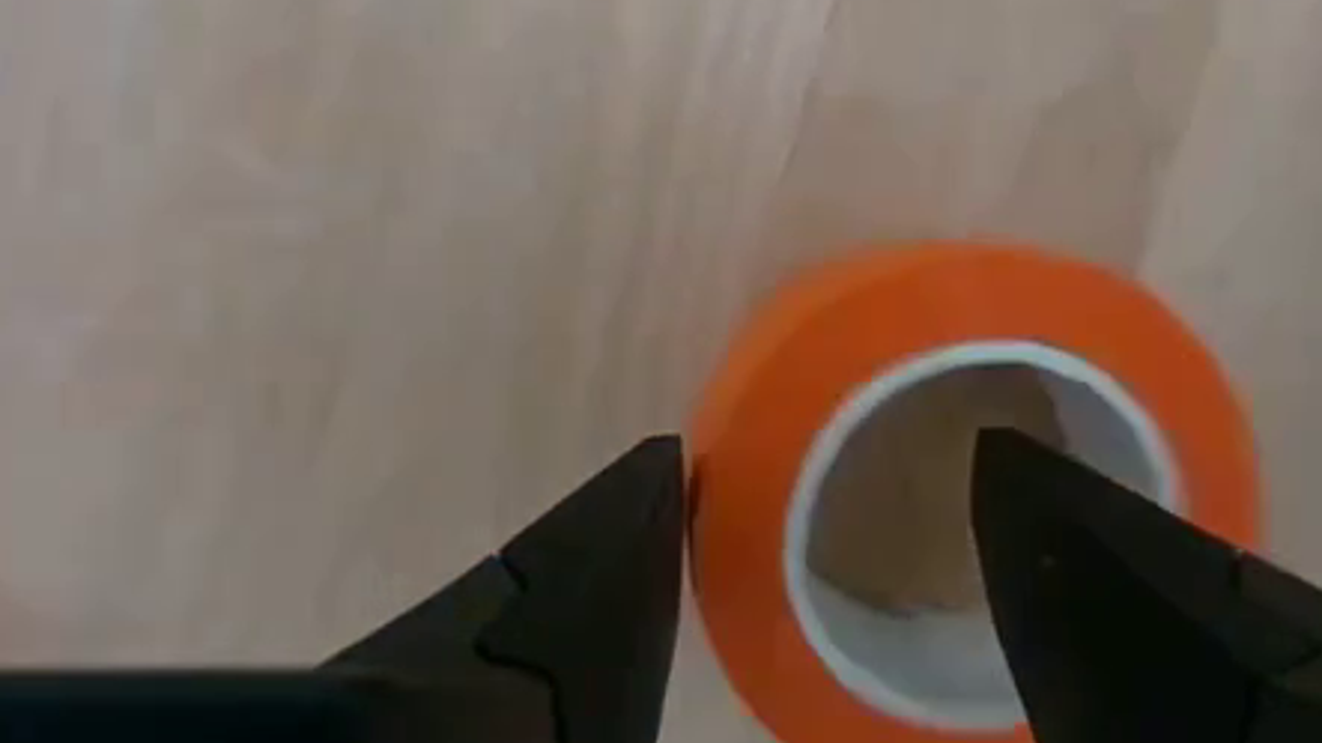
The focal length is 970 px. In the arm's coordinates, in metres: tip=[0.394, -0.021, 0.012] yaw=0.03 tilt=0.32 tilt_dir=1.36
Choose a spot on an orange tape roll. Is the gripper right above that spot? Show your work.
Orange tape roll: pixel (878, 687)
Going straight down, the gripper lands at: (823, 466)
Error right in the picture ≈ 0.003 m
Error up in the picture ≈ -0.021 m
Picture right, in the arm's axes = (cos(yaw), sin(yaw)) = (cos(0.03), sin(0.03)) = (1.000, 0.030)
Picture up, in the arm's axes = (-sin(yaw), cos(yaw)) = (-0.030, 1.000)
Move = error right × picture right + error up × picture up = 0.003 × (1.000, 0.030) + (-0.021) × (-0.030, 1.000) = (0.004, -0.021) m
Goal = tip + move = (0.394, -0.021) + (0.004, -0.021) = (0.398, -0.042) m
Length of the move = √(0.004² + (-0.021)²) = 0.021 m
Lined up (within 0.02 m)? 0.021 ≥ 0.02, so no
